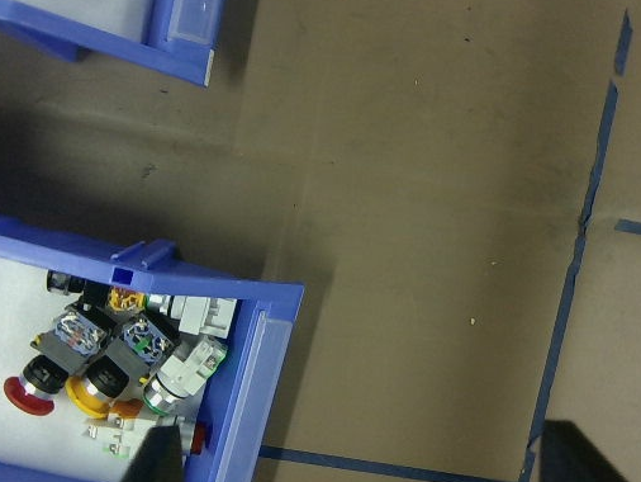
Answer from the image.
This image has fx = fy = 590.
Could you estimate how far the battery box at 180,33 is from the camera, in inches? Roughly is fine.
About 15 in.
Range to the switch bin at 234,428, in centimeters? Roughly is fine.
About 40 cm.
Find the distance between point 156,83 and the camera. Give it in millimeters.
About 443 mm.
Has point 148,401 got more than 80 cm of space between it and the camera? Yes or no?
No.
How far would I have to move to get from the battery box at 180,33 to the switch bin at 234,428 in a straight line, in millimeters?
About 264 mm.
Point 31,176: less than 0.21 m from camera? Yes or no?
No.
